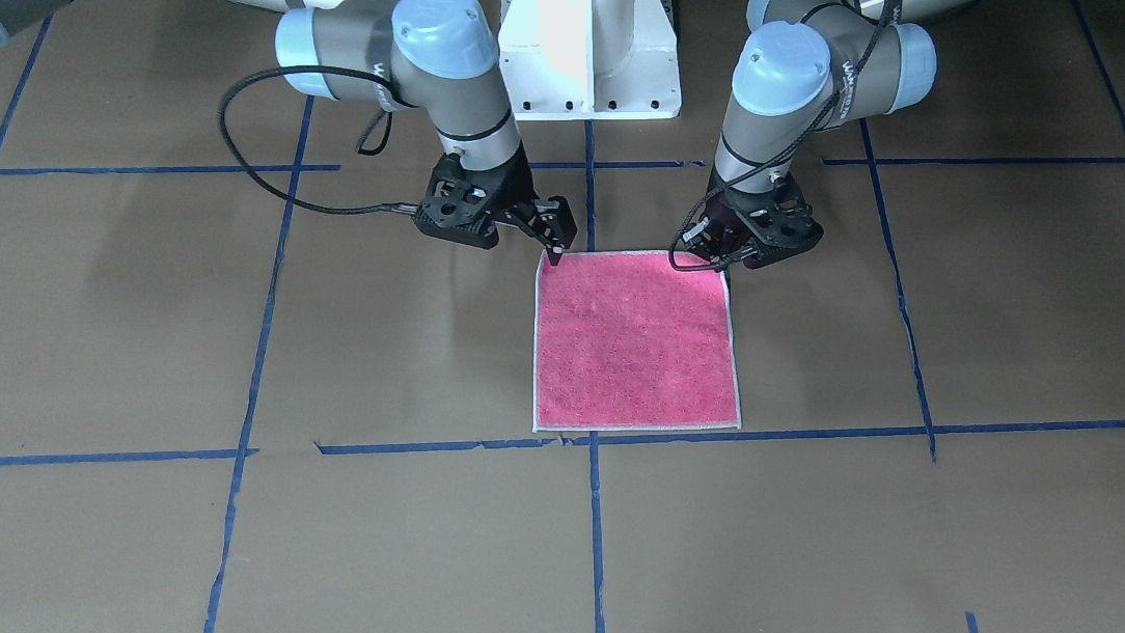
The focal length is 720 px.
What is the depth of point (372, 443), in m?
0.818
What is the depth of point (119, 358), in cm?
85.0
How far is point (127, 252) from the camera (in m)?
0.913
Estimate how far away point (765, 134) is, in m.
0.646
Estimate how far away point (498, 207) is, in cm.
74.7
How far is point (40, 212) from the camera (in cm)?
92.6
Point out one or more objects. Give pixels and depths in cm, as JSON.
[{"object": "pink towel white edge", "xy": [626, 340], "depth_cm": 89.3}]
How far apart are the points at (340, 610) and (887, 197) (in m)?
0.857
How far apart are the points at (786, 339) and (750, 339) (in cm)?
4.5
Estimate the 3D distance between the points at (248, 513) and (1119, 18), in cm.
145.0
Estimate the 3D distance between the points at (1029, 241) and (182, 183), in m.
1.145
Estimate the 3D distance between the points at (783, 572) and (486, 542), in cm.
32.6
